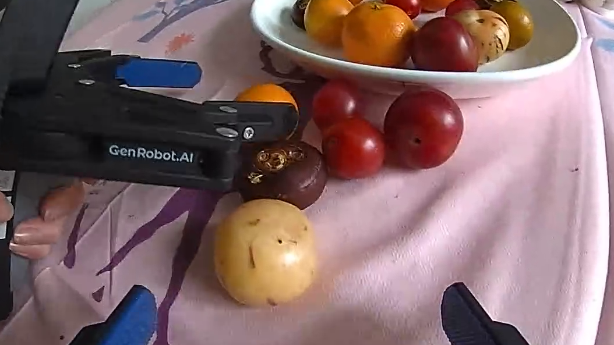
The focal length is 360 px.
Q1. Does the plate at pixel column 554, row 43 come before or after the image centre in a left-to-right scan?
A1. after

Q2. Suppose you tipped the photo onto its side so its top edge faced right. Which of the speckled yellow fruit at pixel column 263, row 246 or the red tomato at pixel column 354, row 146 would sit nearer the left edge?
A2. the speckled yellow fruit

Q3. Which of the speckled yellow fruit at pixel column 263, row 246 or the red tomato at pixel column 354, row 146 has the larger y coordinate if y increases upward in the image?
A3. the red tomato

